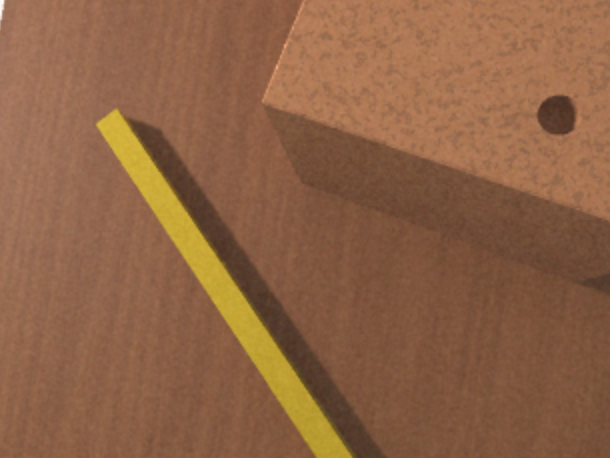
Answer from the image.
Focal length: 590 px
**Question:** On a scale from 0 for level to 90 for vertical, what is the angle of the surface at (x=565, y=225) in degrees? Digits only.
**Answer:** 90

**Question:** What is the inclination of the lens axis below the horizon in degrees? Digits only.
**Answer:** 78

